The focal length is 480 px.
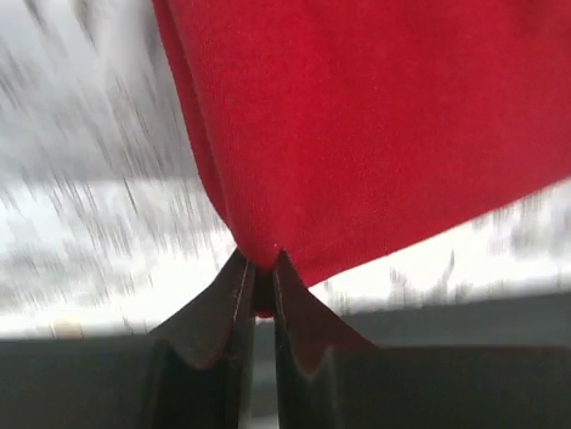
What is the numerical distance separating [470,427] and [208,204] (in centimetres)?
15.5

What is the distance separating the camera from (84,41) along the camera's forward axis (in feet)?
0.41

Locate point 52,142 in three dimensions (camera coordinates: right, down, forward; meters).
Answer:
(-0.072, -0.022, 0.143)

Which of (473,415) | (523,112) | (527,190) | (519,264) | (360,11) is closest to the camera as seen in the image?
(473,415)

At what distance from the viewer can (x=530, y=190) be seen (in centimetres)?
21.4

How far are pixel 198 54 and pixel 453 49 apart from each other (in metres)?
0.09

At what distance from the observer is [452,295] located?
279 millimetres

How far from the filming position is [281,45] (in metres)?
0.14

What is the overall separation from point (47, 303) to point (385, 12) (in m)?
0.17

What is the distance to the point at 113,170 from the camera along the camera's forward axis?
156mm

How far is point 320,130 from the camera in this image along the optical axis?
0.512 ft

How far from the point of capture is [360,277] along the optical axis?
0.786 ft

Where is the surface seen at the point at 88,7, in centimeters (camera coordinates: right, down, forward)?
(-5.2, -5.4, 12.0)

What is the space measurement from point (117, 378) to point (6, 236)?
156 millimetres

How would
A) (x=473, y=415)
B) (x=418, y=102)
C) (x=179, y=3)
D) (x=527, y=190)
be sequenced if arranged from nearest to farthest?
(x=473, y=415) → (x=179, y=3) → (x=418, y=102) → (x=527, y=190)

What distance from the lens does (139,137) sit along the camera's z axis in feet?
0.49

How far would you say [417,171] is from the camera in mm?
180

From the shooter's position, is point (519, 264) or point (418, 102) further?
point (519, 264)

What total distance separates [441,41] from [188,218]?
0.11 m

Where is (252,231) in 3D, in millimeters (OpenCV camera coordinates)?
(-10, 5, 146)

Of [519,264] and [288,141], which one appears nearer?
[288,141]

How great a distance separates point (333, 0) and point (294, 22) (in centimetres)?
1.3
